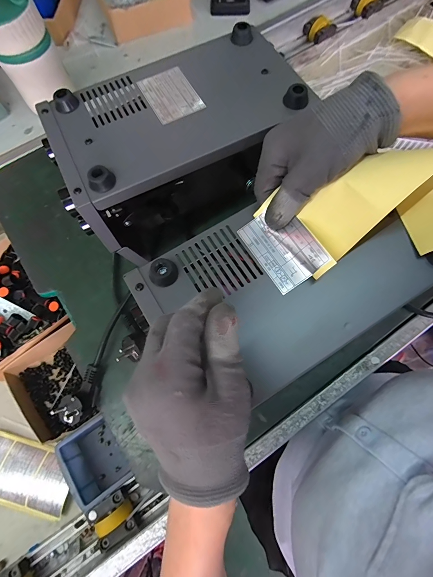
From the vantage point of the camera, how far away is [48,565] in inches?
15.46

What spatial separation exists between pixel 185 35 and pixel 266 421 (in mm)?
775

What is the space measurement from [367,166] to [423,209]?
0.243 ft

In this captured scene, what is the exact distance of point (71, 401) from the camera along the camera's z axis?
14.16 inches

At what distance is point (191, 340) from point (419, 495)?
175 mm

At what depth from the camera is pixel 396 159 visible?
0.749ft

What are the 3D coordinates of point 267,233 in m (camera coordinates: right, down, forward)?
(0.047, -0.051, 0.269)

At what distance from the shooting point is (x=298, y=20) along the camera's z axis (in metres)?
0.659

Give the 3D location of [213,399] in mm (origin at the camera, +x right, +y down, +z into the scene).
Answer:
(-2, 63, 167)

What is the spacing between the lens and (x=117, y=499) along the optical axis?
383mm

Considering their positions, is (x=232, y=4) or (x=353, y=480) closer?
(x=353, y=480)

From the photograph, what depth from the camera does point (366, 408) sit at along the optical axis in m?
0.269

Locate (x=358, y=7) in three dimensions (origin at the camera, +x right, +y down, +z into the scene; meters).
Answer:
(0.338, -0.668, 0.694)

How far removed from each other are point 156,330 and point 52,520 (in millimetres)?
420

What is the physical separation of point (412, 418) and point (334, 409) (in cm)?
20.4

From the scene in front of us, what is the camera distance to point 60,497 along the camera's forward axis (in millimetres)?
426

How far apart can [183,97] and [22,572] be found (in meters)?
0.601

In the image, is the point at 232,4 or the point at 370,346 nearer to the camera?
the point at 370,346

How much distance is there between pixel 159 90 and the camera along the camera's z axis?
1.070 feet

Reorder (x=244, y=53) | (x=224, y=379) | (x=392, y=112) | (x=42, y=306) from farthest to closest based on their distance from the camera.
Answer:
(x=42, y=306), (x=244, y=53), (x=392, y=112), (x=224, y=379)

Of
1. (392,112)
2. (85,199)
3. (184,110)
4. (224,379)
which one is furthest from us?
(184,110)

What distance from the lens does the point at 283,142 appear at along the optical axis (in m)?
0.232

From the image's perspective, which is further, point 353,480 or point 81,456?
point 81,456
